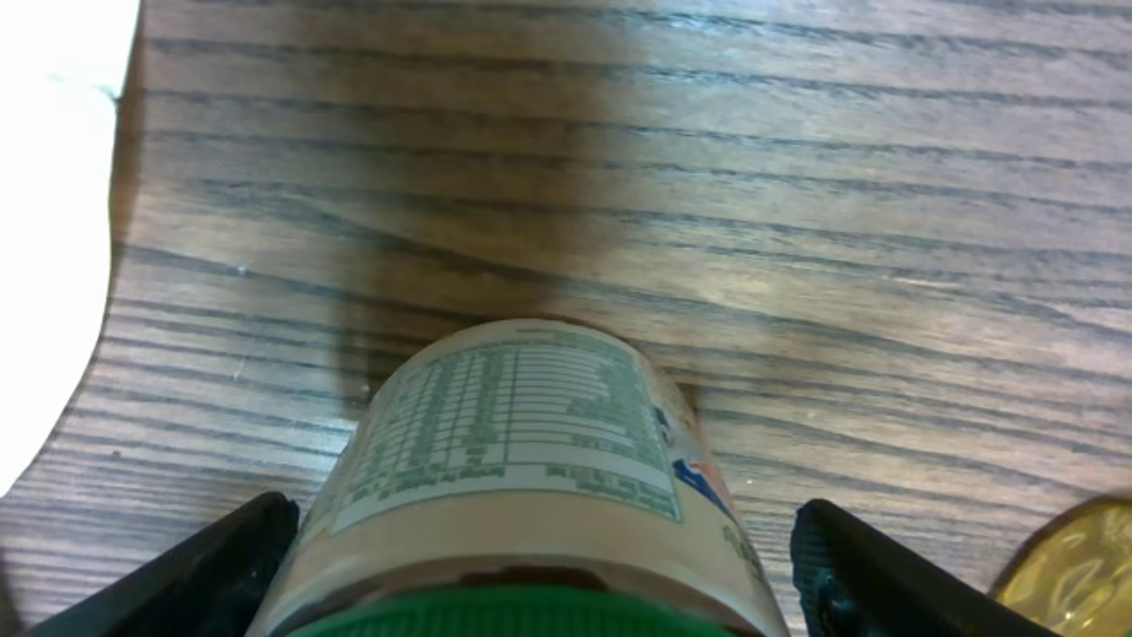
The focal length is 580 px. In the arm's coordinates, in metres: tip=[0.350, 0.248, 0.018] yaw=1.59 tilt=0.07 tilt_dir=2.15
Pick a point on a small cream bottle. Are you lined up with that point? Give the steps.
Small cream bottle: pixel (513, 425)
Going straight down, the gripper lands at: (553, 443)
Gap right in the image ≈ -0.006 m
Gap up in the image ≈ 0.027 m
Image right, in the arm's axes = (cos(yaw), sin(yaw)) = (cos(1.59), sin(1.59)) = (-0.019, 1.000)
Image up, in the arm's axes = (-sin(yaw), cos(yaw)) = (-1.000, -0.019)
Move = gap right × image right + gap up × image up = -0.006 × (-0.019, 1.000) + 0.027 × (-1.000, -0.019) = (-0.027, -0.007) m
Goal = tip + move = (0.350, 0.248) + (-0.027, -0.007) = (0.323, 0.241) m
Distance to move = √((-0.027)² + (-0.007)²) = 0.028 m
Lined up (within 0.02 m)? 0.028 ≥ 0.02, so no
